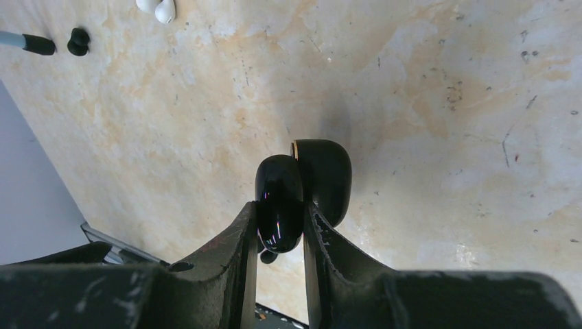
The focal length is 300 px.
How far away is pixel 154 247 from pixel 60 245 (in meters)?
0.371

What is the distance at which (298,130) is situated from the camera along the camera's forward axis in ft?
0.604

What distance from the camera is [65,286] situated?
33 millimetres

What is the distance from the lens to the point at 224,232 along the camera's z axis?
10.5 centimetres

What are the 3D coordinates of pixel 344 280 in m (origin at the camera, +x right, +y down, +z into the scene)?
(0.011, 0.024, 0.061)

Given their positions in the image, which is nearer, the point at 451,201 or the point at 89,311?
the point at 89,311

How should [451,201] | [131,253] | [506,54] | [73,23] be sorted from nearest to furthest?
1. [506,54]
2. [451,201]
3. [73,23]
4. [131,253]

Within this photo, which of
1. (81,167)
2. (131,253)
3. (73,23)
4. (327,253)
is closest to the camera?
(327,253)

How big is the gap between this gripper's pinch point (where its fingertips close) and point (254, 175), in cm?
8.6

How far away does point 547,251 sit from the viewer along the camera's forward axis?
0.433ft

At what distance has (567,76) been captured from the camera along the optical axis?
103mm

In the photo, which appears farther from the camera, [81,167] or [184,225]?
[81,167]

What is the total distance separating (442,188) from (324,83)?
0.081 m

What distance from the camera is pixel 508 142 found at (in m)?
0.122

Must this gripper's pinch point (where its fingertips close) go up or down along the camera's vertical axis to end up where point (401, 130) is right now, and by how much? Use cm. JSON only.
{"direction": "up", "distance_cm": 3.8}

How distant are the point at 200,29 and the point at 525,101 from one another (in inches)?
7.22

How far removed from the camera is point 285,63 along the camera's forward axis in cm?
16.8

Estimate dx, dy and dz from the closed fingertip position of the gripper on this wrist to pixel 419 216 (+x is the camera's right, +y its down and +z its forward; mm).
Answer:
(74, 7, 13)

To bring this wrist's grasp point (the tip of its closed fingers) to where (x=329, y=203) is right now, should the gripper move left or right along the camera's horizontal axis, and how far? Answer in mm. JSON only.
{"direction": "right", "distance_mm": 22}

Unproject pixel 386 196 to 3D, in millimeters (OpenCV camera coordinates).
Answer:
(54, 17, 169)

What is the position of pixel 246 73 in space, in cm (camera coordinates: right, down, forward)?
(-2.9, -5.9, 18.9)

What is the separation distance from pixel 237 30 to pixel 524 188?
0.169 m

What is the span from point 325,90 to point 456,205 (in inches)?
3.52

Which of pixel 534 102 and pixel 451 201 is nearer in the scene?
pixel 534 102

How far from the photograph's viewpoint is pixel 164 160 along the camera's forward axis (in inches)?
12.00

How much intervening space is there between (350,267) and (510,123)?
9.6 centimetres

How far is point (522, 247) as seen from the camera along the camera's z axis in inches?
5.41
